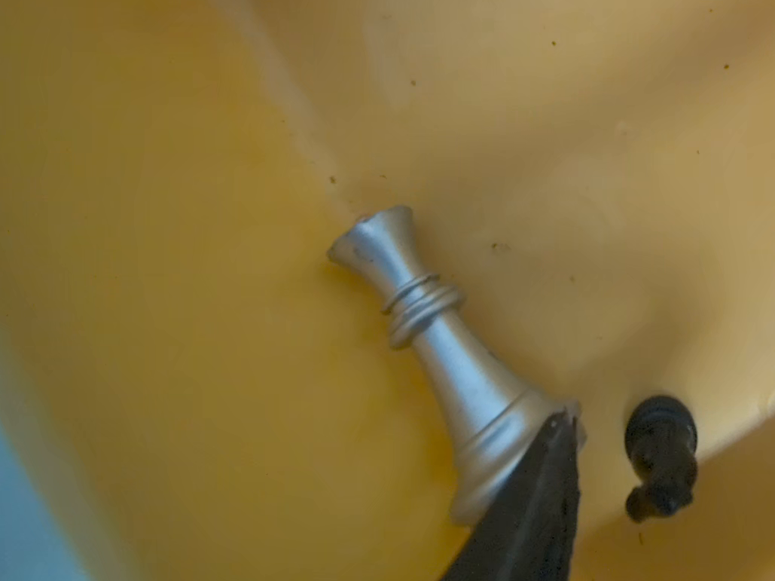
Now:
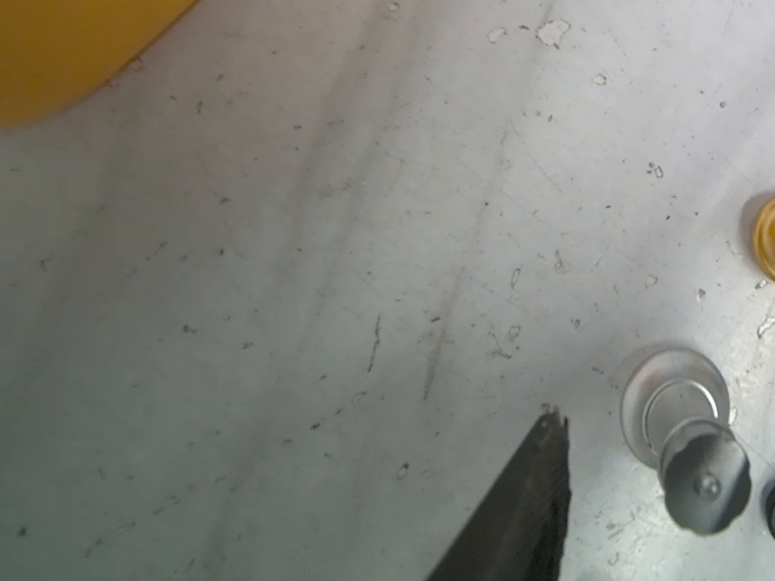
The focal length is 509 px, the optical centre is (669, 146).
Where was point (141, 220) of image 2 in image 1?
out of view
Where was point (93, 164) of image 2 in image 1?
out of view
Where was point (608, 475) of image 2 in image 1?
out of view
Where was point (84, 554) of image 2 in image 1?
out of view
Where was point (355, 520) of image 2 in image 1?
out of view
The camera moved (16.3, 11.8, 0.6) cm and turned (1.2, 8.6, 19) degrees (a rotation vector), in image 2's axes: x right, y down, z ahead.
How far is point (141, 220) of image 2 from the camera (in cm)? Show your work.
Same point in image 1: out of view, so can't triangulate
Estimated depth ~ 12.0 cm
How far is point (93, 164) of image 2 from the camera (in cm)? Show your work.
Same point in image 1: out of view, so can't triangulate
Estimated depth ~ 12.0 cm
